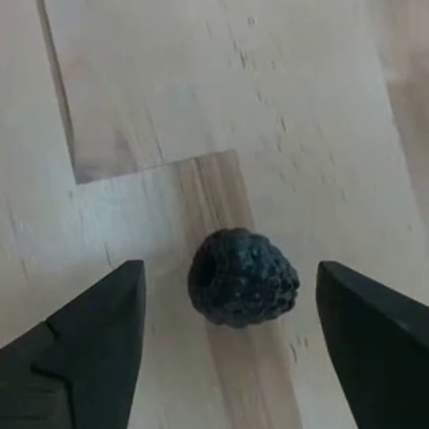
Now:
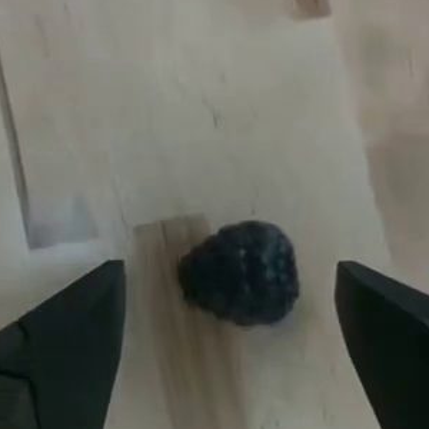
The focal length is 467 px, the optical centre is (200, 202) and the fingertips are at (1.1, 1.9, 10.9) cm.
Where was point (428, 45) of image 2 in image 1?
out of view
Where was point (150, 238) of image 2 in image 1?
[186, 174]
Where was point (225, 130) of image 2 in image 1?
[252, 69]
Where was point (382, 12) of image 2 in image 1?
out of view
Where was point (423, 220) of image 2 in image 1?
out of view
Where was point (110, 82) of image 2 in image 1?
[146, 28]
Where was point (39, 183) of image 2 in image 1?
[83, 123]
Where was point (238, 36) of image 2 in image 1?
out of view
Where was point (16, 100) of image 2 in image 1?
[61, 49]
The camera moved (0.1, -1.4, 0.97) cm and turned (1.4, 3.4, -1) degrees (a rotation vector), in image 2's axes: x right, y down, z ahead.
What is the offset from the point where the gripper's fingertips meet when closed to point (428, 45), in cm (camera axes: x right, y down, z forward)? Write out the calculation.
Same point in image 1: out of view, so can't triangulate
Depth by eye ≈ 12.4 cm
Right of the camera = (x − centre x) × depth / focal length = (428 − 200) × 12.4 / 467 = 6.1 cm
Down from the camera = (y − centre y) × depth / focal length = (45 − 202) × 12.4 / 467 = -4.2 cm
From the fingertips = (right, down, depth) − fingertips = (6.1, -4.2, 12.4) − (1.1, 1.9, 10.9) = (5.0, -6.1, 1.5) cm
Between the fingers? no
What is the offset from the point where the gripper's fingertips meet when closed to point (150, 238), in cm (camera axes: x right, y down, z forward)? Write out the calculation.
Same point in image 1: (186, 174)
Lens distortion: small
With the camera's turn undone = (186, 174) rotated by (-1.4, -3.4, 1) degrees = (159, 185)
Disparity in y = 185 − 238 = -53 px
Pixels from centre = 185 − 202 = -17 px
Depth = (focal length × move down − pixels from centre × move ahead) / disparity = (467 × (-1.4) − (-17) × 0.97) / (-53) = (-653.8 − (-16.49)) / (-53) = -637.31 / (-53) = 12.0 cm
Right of the camera = (x − centre x) × depth / focal length = (150 − 200) × 12.0 / 467 = -1.3 cm
Down from the camera = (y − centre y) × depth / focal length = (238 − 202) × 12.0 / 467 = 0.9 cm
From the fingertips = (right, down, depth) − fingertips = (-1.3, 0.9, 12.0) − (1.1, 1.9, 10.9) = (-2.4, -1.0, 1.1) cm
Between the fingers? maybe
